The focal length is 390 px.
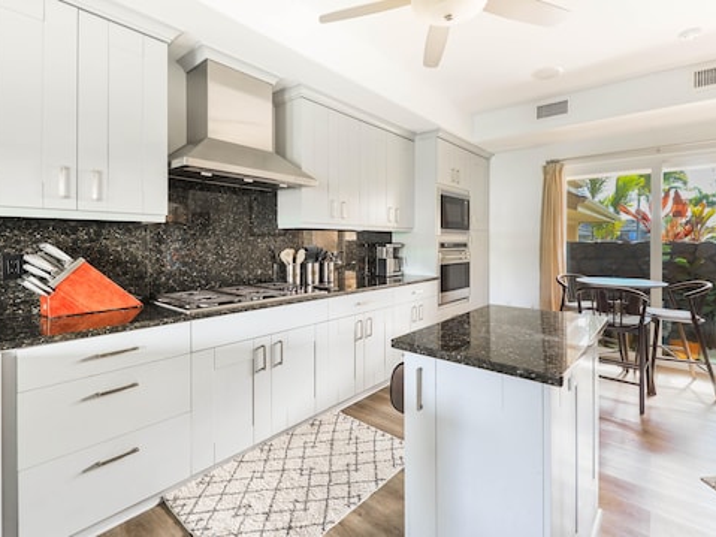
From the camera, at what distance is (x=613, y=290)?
2.75m

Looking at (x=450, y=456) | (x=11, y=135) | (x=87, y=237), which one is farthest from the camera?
(x=87, y=237)

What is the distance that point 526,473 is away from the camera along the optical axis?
1092 millimetres

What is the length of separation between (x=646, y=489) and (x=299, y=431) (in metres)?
1.93

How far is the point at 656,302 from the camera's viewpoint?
11.9 ft

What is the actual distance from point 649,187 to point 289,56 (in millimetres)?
3571

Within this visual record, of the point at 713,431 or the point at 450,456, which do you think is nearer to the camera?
the point at 450,456

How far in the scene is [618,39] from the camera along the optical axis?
2567 mm

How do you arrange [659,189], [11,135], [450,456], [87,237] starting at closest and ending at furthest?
[450,456]
[11,135]
[87,237]
[659,189]

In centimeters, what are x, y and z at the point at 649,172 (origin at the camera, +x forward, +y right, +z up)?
(365, 291, 95)

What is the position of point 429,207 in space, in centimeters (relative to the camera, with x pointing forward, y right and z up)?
(381, 73, 61)

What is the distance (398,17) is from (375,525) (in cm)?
282

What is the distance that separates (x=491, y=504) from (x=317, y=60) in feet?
8.09

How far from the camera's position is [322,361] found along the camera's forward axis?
8.71 feet

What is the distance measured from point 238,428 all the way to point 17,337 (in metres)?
1.09

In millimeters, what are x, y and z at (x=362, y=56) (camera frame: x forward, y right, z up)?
(2755, 45, 1499)

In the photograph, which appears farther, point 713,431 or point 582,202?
point 582,202

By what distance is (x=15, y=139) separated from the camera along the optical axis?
1734 millimetres

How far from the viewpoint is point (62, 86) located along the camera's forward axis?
1.84 m

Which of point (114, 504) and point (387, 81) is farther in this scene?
point (387, 81)

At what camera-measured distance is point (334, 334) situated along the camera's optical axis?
8.96 feet

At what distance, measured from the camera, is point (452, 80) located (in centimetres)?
332

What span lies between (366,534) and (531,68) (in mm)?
3349
